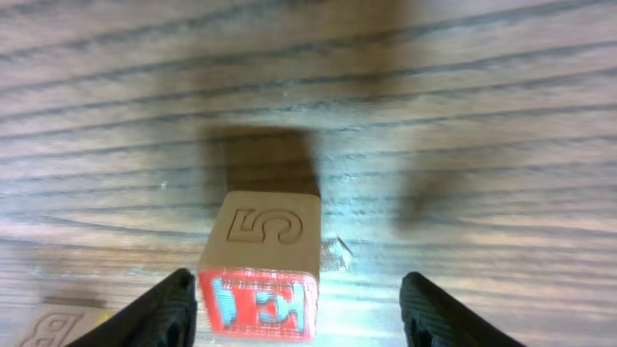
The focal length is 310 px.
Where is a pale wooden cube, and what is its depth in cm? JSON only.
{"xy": [257, 270], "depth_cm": 7.4}
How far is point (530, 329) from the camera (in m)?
0.13
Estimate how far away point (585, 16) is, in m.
0.07
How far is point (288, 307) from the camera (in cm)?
7.9
